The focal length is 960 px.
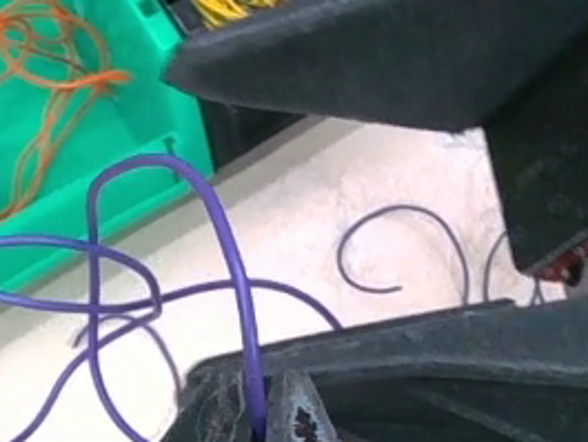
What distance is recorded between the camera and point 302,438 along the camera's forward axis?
0.11m

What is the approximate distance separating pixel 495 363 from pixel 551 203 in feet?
0.20

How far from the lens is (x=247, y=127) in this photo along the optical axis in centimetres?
38.4

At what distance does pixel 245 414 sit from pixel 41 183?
0.29 m

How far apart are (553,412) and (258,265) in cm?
25.9

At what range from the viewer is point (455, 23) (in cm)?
18.2

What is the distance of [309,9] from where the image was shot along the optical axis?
17.8 centimetres

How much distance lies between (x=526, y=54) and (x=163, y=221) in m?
0.24

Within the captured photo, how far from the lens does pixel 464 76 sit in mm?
199

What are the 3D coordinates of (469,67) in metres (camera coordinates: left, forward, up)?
(-0.036, 0.196, 0.031)

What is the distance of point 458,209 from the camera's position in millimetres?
447

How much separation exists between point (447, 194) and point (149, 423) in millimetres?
172

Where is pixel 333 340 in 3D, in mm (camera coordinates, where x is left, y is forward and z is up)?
(-6, 152, -19)

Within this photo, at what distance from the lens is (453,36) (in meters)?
0.19

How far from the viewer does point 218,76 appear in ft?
0.62

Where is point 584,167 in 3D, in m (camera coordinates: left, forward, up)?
(-0.057, 0.186, 0.010)

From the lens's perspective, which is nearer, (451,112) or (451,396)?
(451,396)

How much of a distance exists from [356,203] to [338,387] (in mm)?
282

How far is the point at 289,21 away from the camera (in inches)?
7.05
